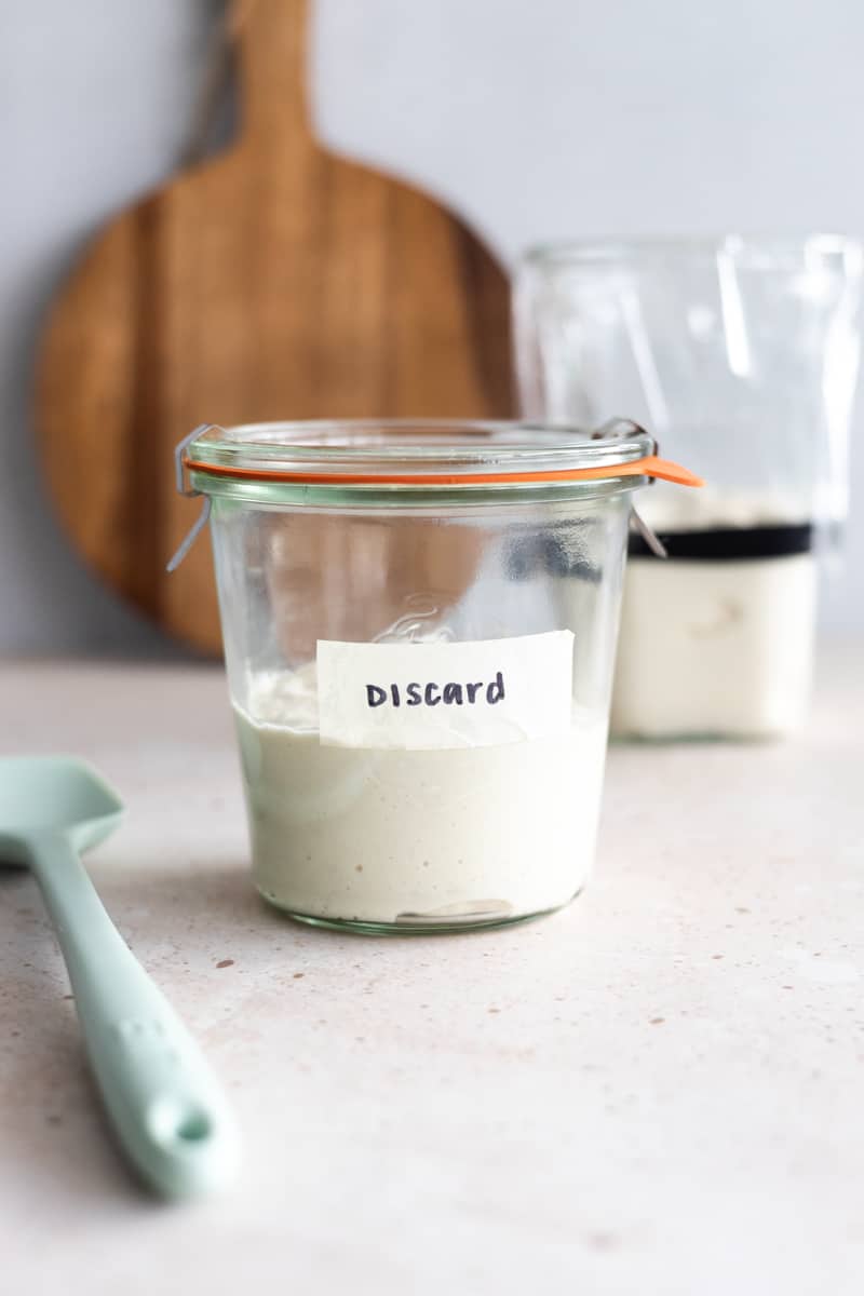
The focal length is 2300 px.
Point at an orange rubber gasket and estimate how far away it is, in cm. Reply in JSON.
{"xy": [462, 478], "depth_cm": 49.7}
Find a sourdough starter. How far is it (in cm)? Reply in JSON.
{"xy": [415, 818], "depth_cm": 51.4}
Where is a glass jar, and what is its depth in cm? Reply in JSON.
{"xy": [420, 660], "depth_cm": 50.4}
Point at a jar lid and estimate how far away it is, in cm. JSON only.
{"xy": [419, 454], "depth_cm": 51.8}
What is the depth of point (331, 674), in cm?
50.8
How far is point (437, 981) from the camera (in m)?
0.507
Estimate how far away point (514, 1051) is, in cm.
47.2
